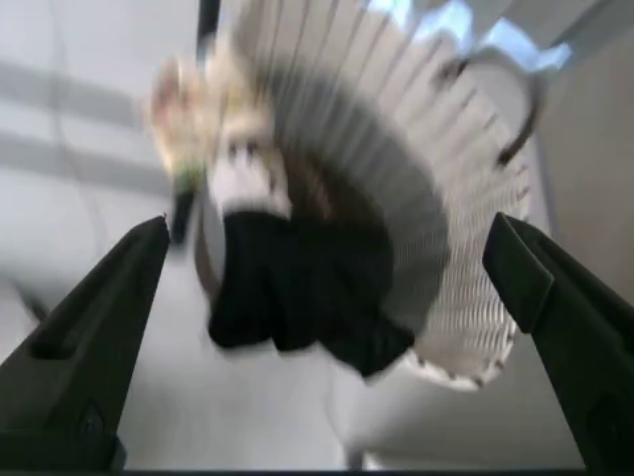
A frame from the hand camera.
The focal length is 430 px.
Q1. How far back from the lens is pixel (50, 68)?
A1. roughly 0.846m

Q2. What's the depth to pixel (48, 160)?
A2. roughly 0.786m

Q3. Estimate how far from the lens pixel (320, 304) is.
A3. roughly 0.340m

Q4. Can you tell how far pixel (281, 385) is from the camera?
A4. roughly 0.789m

Q5. Pixel (624, 53) from pixel (48, 160), distance?
A5. roughly 1.316m

Q6. Tell me if pixel (134, 21) is nearer to the camera than 0.7m.
A6. no

Q7. Is pixel (624, 53) further back in the scene than pixel (262, 417)?
A7. yes

